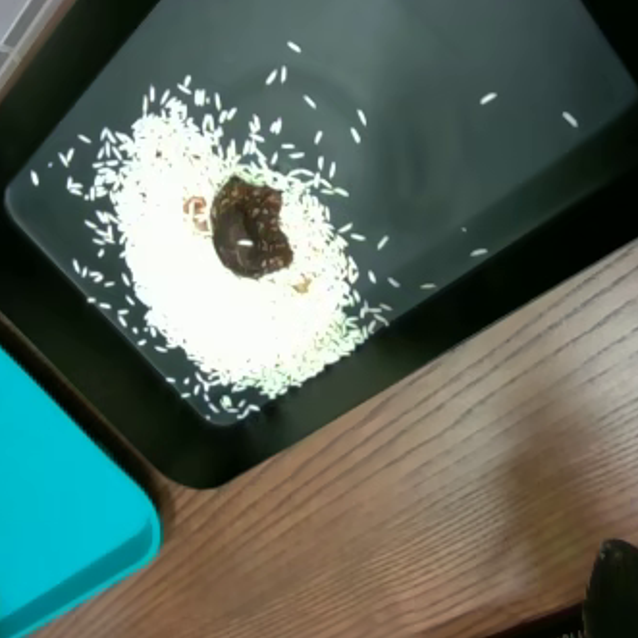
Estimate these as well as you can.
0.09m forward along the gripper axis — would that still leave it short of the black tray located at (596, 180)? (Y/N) Y
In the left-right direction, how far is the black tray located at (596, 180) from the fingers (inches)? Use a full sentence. Relative to the jaws, the side-to-side position of the black tray located at (596, 180) is 4.7in right.
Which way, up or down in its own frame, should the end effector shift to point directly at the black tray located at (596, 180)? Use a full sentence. In the gripper's own frame, the vertical direction toward the black tray located at (596, 180) is up.
